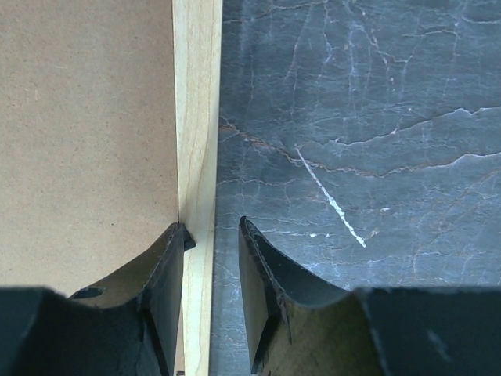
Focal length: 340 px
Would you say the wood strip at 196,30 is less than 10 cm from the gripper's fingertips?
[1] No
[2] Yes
2
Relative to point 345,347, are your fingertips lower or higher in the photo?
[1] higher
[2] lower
1
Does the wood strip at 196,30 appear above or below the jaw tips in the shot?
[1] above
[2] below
1
